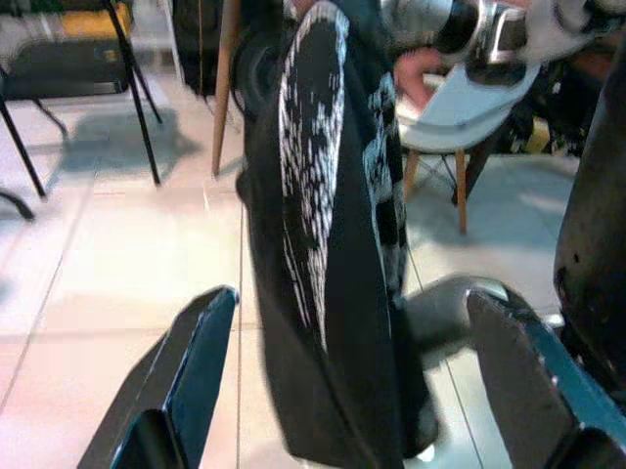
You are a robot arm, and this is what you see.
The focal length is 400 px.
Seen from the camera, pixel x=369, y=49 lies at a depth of 9.5 in.
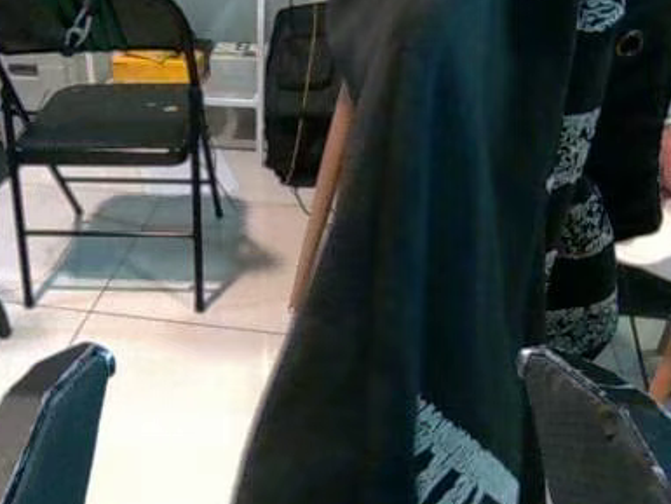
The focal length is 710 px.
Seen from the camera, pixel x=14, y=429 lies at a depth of 3.1 in.
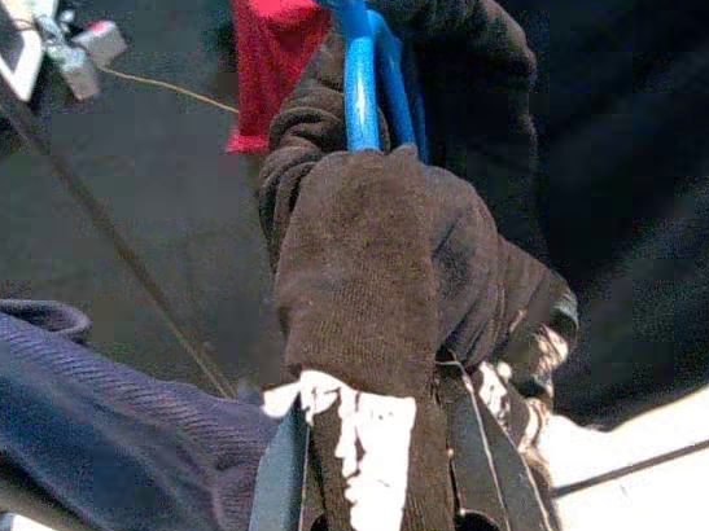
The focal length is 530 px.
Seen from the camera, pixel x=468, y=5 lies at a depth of 6.6 in.
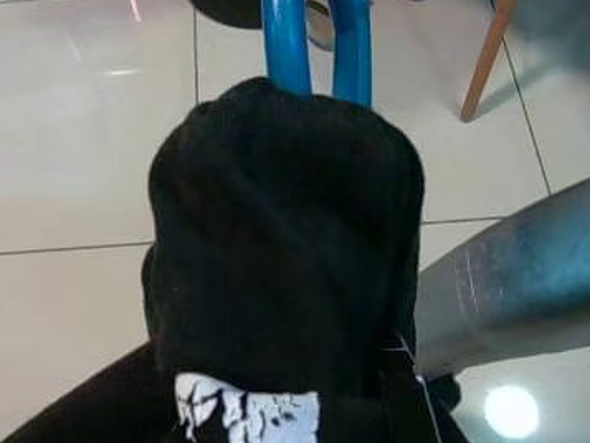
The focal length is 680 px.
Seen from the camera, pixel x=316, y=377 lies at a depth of 3.2 in.
